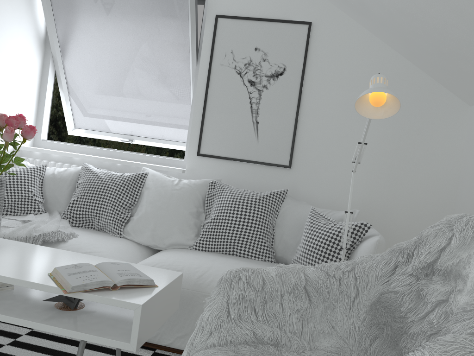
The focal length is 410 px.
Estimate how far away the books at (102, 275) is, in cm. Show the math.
Opposite edges: (54, 281), (145, 274)
Actual size ≈ 34.6 cm
Apparent size = sqrt((145 - 54)^2 + (281 - 274)^2) = 91 px
Distance from the camera = focal length * actual size / apparent size = 410 * 34.6 / 91 = 155.9 cm
